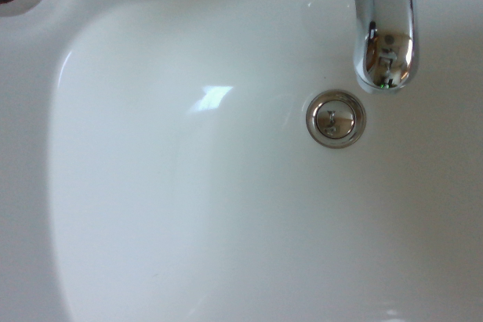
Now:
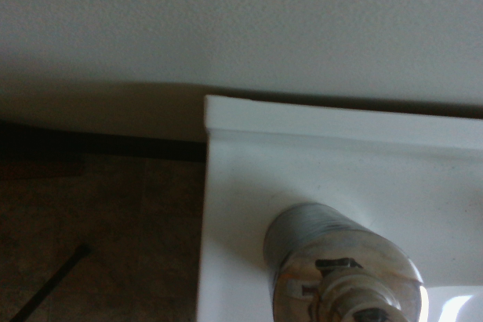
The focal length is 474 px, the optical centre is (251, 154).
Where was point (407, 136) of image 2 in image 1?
out of view
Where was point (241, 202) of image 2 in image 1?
out of view
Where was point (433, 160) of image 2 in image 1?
out of view
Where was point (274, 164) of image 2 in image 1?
out of view
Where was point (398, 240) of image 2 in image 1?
out of view
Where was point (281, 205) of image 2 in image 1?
out of view
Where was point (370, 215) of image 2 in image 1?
out of view
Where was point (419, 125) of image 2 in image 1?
out of view
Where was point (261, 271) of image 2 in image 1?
out of view
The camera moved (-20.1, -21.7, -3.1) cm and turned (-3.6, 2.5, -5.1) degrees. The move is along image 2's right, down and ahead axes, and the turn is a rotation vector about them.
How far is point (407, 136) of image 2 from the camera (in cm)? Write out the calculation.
Match in image 1: out of view, so can't triangulate
Estimated depth ≈ 29.3 cm
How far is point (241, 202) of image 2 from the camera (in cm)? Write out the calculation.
Match in image 1: out of view, so can't triangulate
Estimated depth ≈ 32.2 cm
